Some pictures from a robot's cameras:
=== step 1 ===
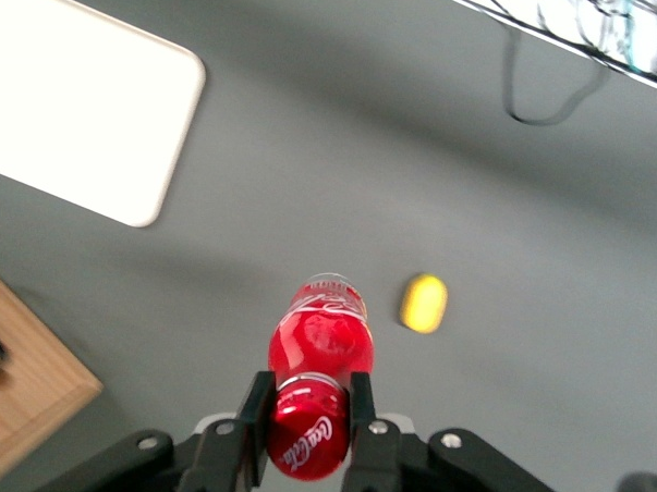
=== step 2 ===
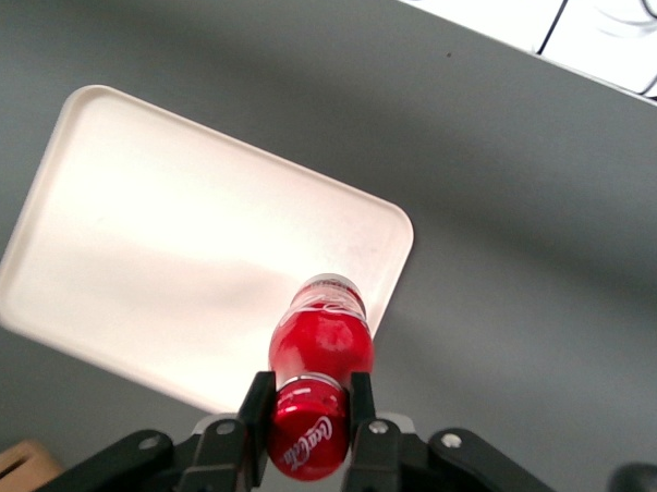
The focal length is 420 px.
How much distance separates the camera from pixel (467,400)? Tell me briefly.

44.0 centimeters.

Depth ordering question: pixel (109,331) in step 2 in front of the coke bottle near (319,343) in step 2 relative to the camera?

nope

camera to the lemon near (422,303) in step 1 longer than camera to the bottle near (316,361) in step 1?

yep

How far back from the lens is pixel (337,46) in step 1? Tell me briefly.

59.6 centimeters.

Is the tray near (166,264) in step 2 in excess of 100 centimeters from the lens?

nope

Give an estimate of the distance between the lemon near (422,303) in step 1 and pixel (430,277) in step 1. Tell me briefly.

About 4.5 centimeters apart.

